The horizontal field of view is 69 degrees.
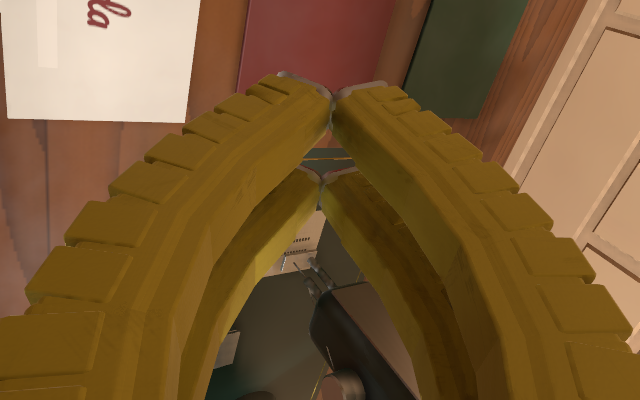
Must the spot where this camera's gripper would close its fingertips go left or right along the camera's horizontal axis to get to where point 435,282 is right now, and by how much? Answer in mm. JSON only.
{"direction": "right", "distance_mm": 28}

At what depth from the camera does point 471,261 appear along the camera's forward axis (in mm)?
85

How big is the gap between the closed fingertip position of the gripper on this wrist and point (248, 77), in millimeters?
114

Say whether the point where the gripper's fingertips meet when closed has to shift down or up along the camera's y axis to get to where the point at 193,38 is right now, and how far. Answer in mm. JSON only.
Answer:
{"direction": "up", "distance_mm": 59}

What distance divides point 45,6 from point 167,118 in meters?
0.069

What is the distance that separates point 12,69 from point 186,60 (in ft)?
0.233

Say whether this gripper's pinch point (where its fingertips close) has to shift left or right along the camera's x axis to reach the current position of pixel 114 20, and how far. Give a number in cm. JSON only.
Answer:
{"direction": "left", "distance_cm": 8.9}

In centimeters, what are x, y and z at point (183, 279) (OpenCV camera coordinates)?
(-2.2, 1.3, 7.5)

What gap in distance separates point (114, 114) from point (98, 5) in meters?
0.049

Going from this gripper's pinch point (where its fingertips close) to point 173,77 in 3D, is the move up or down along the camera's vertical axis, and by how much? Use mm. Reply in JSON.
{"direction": "up", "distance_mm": 42}

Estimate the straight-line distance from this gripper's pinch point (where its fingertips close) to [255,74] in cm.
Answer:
11.4

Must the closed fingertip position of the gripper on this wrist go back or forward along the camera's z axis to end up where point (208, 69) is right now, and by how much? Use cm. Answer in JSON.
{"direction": "forward", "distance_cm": 8.5}

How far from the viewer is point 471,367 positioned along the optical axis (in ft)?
0.330

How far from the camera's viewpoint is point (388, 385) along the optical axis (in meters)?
0.228

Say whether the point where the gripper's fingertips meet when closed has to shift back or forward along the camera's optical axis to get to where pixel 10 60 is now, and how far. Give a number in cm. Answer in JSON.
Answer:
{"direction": "forward", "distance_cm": 3.9}

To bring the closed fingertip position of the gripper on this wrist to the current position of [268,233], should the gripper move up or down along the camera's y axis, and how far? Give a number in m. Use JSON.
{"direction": "down", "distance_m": 0.026}

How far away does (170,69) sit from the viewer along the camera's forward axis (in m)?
0.220

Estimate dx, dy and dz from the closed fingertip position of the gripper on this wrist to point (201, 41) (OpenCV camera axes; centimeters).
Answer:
(-5.8, -5.9, 7.6)

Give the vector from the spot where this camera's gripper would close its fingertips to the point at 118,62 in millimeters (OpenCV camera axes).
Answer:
(-92, -44, 61)

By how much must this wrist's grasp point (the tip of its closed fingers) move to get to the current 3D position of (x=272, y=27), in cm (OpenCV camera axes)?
(-2.6, -7.0, 8.8)
